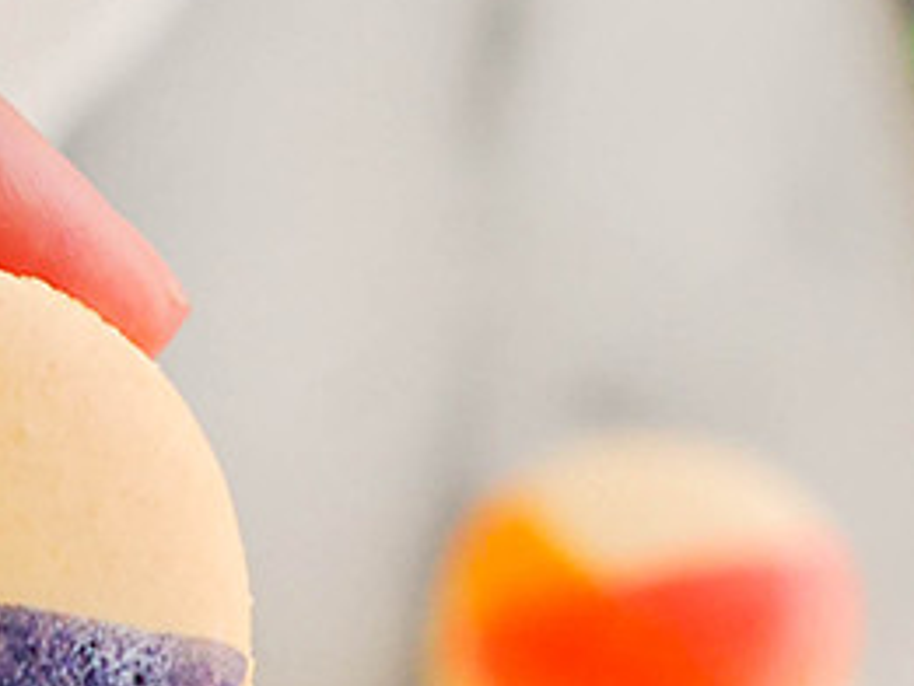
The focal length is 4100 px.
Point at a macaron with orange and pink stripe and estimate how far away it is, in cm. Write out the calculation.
Pixel: (646, 635)
Opposite edges: (428, 645), (859, 621)
Size in pixels = sqrt((859 - 428)**2 + (645 - 621)**2) = 432 px
Real size ~ 3.9 cm
Distance = focal length * real size / size in pixels = 4100 * 3.9 / 432 = 37.0 cm
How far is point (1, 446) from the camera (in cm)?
25.8
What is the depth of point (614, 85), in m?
0.412
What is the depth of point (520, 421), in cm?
40.3
